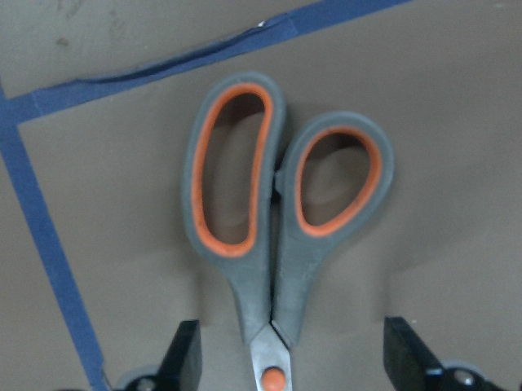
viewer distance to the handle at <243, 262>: 14.6 cm
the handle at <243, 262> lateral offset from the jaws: 1.9 cm to the left
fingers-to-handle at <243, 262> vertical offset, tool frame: 3.4 cm up
